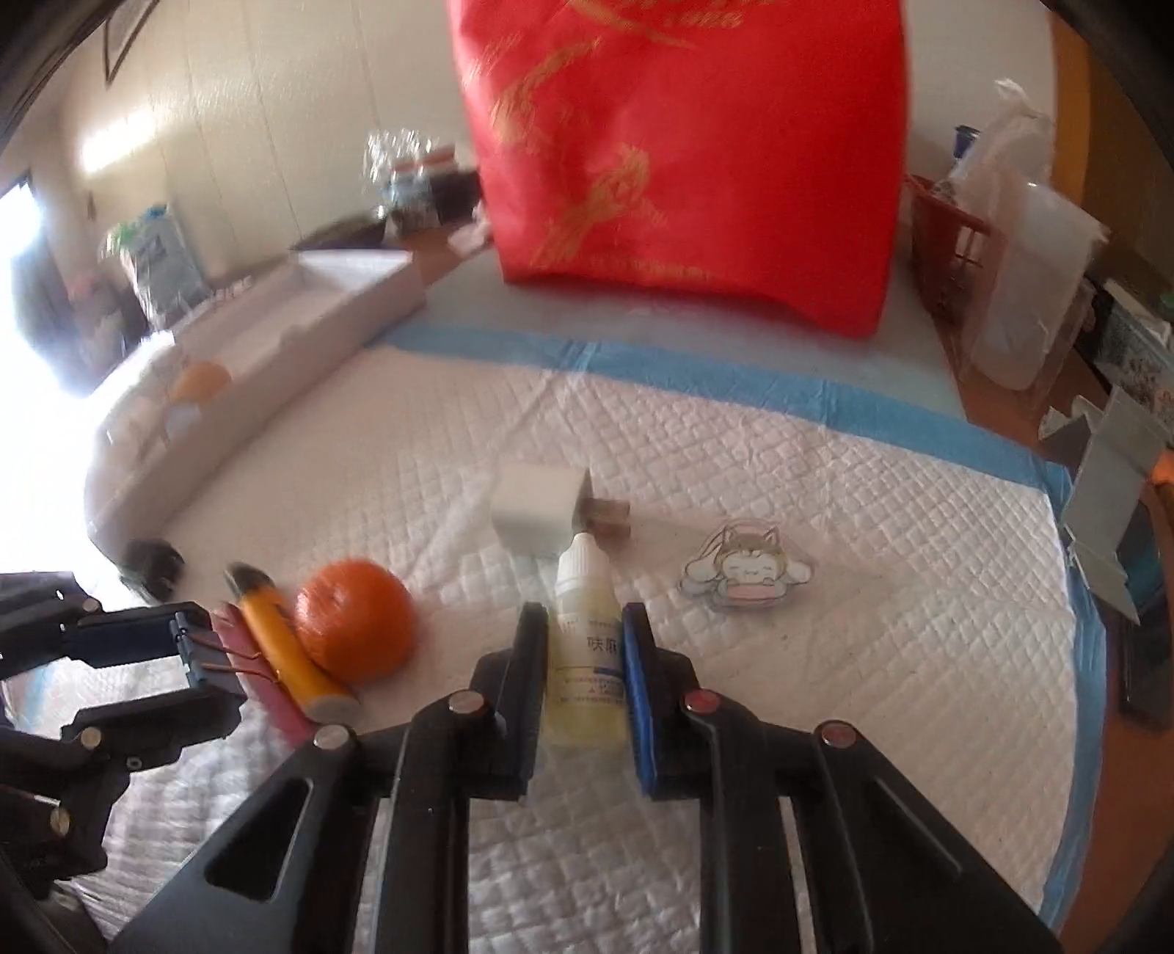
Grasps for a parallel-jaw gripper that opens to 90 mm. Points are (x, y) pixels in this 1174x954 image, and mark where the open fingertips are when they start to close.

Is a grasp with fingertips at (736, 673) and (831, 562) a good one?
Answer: No

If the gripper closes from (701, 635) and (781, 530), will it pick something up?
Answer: Yes

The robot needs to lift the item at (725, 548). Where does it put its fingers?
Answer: [[707, 651], [773, 513]]

